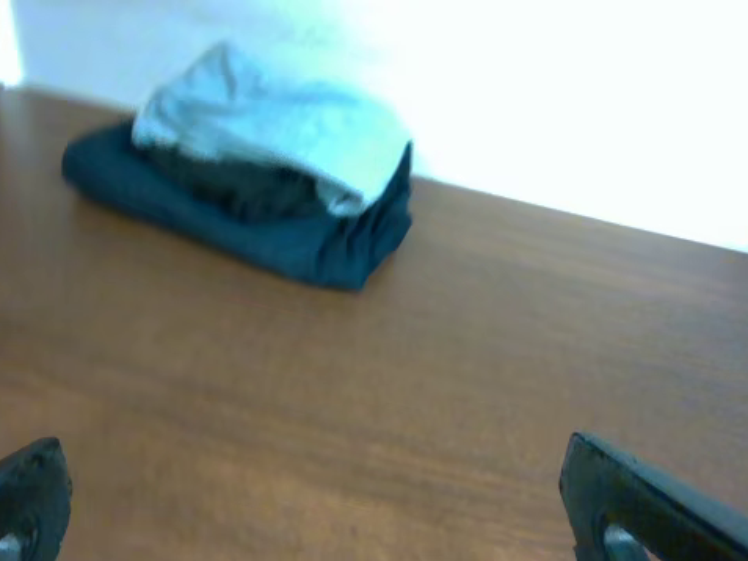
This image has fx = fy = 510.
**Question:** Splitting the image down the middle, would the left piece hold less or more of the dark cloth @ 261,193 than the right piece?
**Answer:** more

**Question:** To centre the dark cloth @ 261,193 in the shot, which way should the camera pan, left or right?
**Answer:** left

